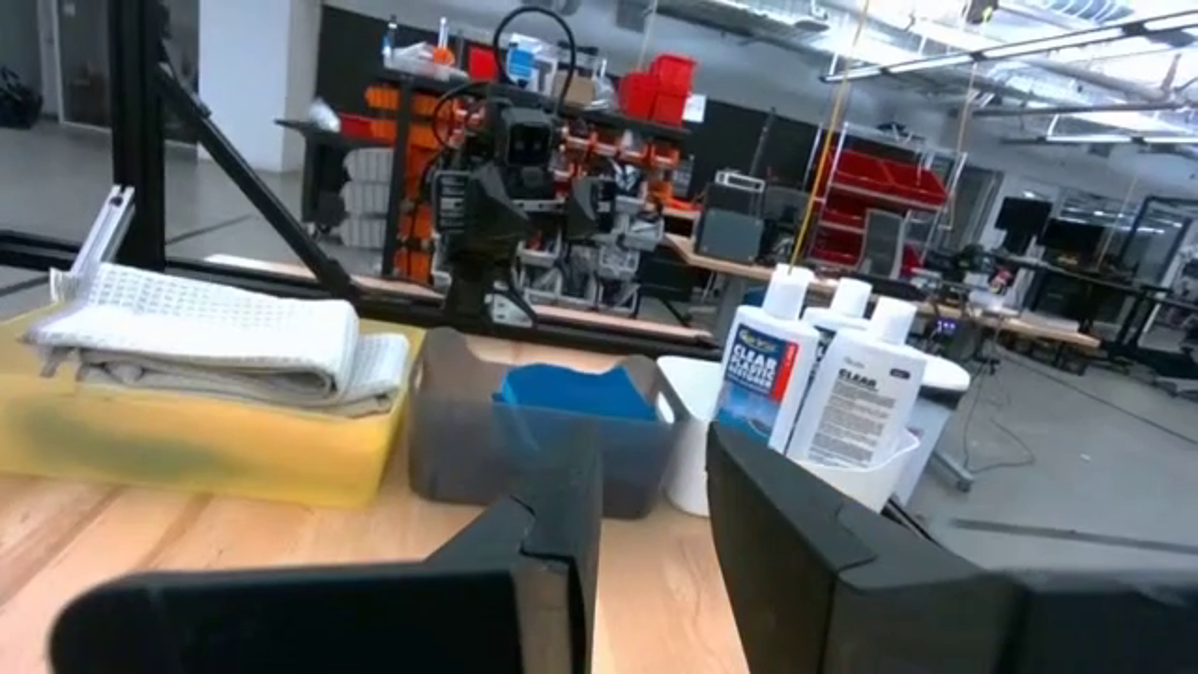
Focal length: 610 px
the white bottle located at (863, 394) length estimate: 13.2 centimeters.
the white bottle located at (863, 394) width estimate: 7.5 centimeters.
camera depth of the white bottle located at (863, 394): 44.8 centimeters.
